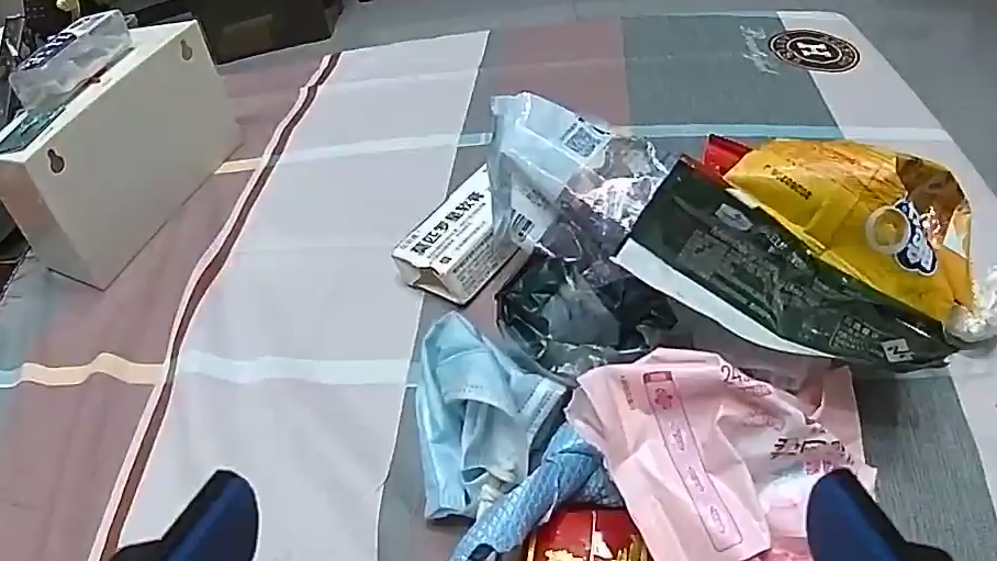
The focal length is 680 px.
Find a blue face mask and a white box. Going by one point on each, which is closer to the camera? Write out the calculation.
Blue face mask: at (480, 428), depth ≈ 27.2 cm
White box: at (452, 242), depth ≈ 37.3 cm
Comparison: 27.2 < 37.3
Answer: blue face mask
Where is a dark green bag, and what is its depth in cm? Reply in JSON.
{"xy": [765, 275], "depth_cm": 25.5}
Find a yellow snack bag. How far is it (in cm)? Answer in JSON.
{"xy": [864, 220], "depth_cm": 24.2}
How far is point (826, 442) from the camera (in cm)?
22.3
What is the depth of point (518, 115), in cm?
32.8
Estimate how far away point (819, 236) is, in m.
0.25
